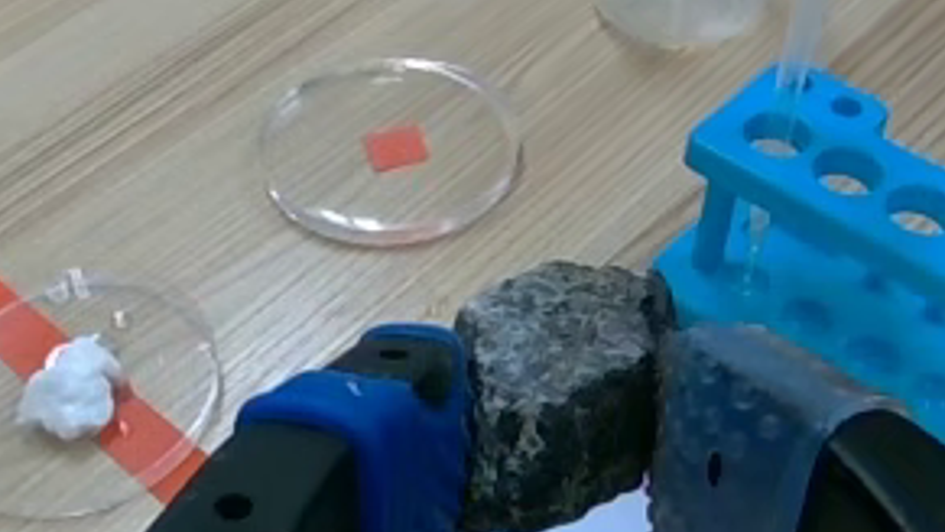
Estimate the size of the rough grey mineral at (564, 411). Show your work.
Physical size ≈ 3.0 cm
Edge pixels: (562, 264), (566, 520)
Size in pixels = √((566 − 562)² + (520 − 264)²) = 256 px
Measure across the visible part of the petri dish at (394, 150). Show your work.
Physical size ≈ 8.9 cm
Edge pixels: (264, 152), (517, 152)
Size in pixels = 517 − 264 = 253 px
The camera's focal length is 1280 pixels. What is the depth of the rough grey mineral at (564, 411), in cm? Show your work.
Depth = focal length × physical size ÷ size in pixels = 1280 × 3.0 ÷ 256 = 15.0 cm
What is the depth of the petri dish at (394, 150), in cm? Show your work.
Depth = focal length × physical size ÷ size in pixels = 1280 × 8.9 ÷ 253 = 45.0 cm
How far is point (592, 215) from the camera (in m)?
0.427
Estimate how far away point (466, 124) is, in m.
0.457
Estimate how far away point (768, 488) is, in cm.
11.7
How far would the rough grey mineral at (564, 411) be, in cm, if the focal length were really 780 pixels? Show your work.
Depth = focal length × physical size ÷ size in pixels = 780 × 3.0 ÷ 256 = 9.1 cm
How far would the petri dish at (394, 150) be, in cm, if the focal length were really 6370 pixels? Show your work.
Depth = focal length × physical size ÷ size in pixels = 6370 × 8.9 ÷ 253 = 224.1 cm
